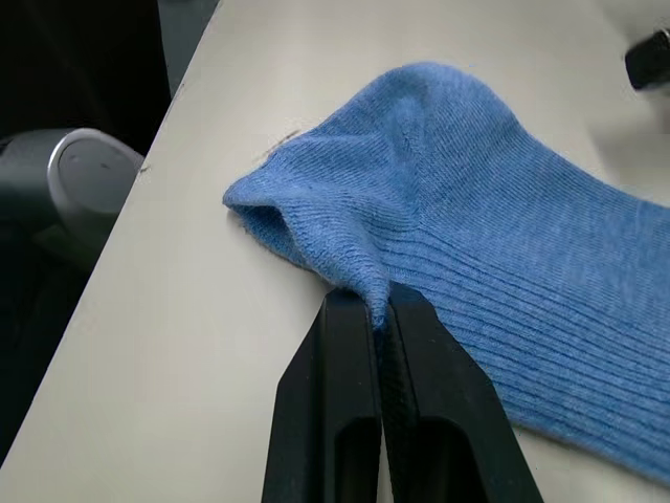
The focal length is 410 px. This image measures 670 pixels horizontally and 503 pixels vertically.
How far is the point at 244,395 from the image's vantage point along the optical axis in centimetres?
9.5

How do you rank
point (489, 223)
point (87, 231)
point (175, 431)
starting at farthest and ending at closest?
point (87, 231) > point (489, 223) > point (175, 431)

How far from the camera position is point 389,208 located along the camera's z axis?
11.3cm

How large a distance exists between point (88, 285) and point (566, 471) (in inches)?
4.90

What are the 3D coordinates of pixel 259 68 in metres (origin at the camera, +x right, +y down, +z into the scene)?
(-0.028, -0.069, 0.154)

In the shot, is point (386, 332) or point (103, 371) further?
point (103, 371)

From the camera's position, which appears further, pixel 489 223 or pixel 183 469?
pixel 489 223

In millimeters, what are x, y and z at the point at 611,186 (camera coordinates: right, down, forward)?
(85, -20, 123)

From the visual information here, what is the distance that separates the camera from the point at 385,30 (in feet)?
0.540

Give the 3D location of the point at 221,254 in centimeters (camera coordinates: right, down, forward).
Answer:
(-3.2, 0.1, 11.5)

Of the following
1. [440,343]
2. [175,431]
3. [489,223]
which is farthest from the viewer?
[489,223]

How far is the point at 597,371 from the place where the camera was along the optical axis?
0.094 metres

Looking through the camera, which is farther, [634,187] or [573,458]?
[634,187]

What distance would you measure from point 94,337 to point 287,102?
3.82 inches

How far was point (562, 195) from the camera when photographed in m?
0.122

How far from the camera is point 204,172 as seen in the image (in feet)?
0.428

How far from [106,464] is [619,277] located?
0.135 m

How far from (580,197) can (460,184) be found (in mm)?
37

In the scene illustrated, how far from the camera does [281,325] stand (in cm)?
10.3

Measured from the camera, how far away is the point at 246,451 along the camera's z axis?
0.090 m

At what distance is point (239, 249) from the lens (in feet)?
0.379

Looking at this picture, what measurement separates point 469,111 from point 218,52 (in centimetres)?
10.0

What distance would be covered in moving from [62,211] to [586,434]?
0.285m
